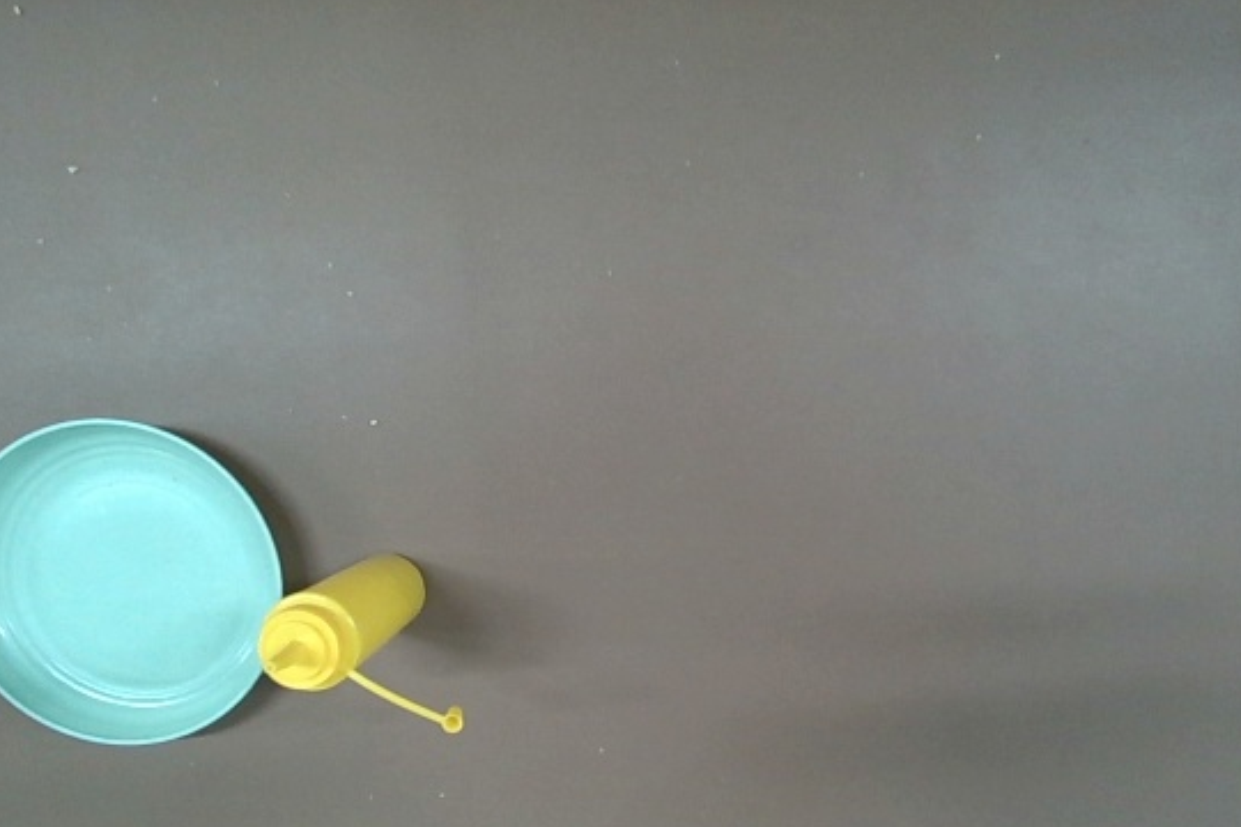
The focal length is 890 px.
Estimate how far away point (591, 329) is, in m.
0.53
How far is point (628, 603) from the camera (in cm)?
55.9
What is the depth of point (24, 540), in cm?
53.8
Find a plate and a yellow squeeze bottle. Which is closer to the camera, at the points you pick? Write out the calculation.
Plate: pixel (109, 563), depth ≈ 54.4 cm
Yellow squeeze bottle: pixel (318, 635), depth ≈ 40.4 cm
Compare the depths: 40.4 < 54.4
Closer to the camera: yellow squeeze bottle
